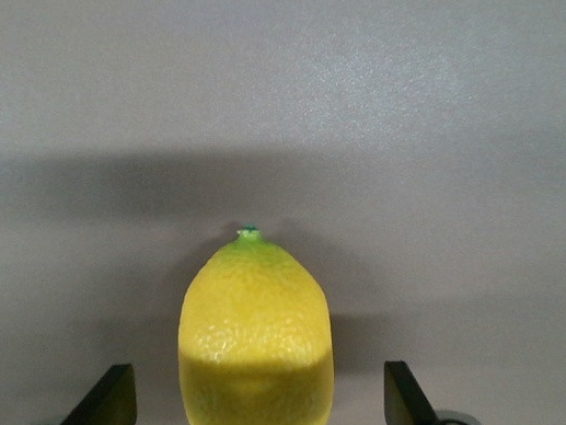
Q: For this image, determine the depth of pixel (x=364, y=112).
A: 182 mm
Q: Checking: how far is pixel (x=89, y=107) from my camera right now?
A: 181 mm
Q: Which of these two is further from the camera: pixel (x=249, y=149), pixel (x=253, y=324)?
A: pixel (x=249, y=149)
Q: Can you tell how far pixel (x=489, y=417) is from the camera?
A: 209 mm
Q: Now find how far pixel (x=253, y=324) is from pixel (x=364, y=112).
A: 100 mm
